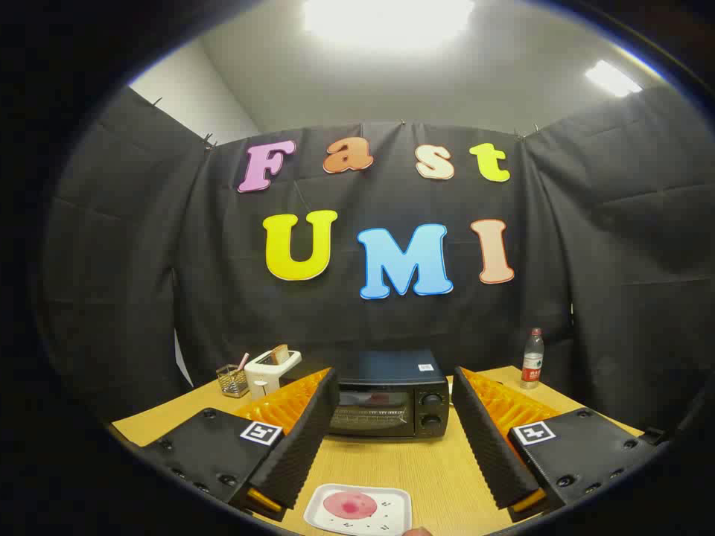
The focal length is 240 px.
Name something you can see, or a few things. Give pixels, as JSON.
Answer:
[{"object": "wooden counter", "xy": [432, 465]}, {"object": "wire holder", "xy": [232, 380]}]

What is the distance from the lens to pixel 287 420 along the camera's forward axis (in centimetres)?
7.9

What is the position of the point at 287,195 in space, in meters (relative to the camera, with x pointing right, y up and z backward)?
(-0.315, 0.354, -0.963)

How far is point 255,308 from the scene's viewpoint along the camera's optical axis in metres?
0.891

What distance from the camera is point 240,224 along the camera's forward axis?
3.120 ft

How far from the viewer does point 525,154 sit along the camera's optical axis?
2.903ft

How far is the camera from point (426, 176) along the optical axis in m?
0.940

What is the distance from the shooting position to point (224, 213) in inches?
37.84

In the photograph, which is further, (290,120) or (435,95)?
(290,120)

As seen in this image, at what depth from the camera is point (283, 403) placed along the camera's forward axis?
0.311 feet

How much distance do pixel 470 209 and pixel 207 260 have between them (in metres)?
1.169

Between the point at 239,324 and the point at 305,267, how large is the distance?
39.9 cm

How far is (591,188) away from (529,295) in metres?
0.627

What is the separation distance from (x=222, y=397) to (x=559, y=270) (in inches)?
53.59

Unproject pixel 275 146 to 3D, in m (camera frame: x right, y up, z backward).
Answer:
(-0.453, 0.700, -1.020)

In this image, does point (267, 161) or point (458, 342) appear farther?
point (267, 161)

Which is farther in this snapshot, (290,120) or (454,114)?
(290,120)

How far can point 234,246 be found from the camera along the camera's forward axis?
93.5cm
